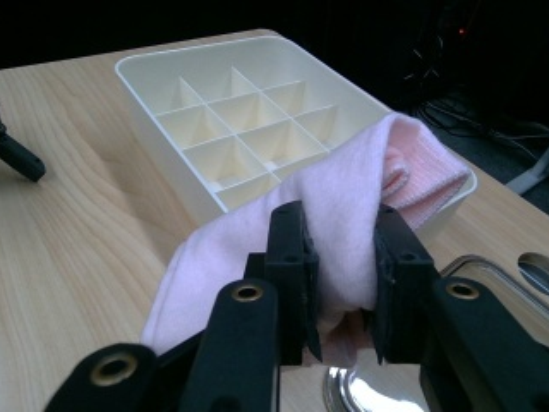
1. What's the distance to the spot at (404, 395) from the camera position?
Roughly 24.2 centimeters
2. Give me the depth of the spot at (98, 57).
Roughly 51.1 centimeters
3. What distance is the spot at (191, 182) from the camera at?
Roughly 27.8 centimeters
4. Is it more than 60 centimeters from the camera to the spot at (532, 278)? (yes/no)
No
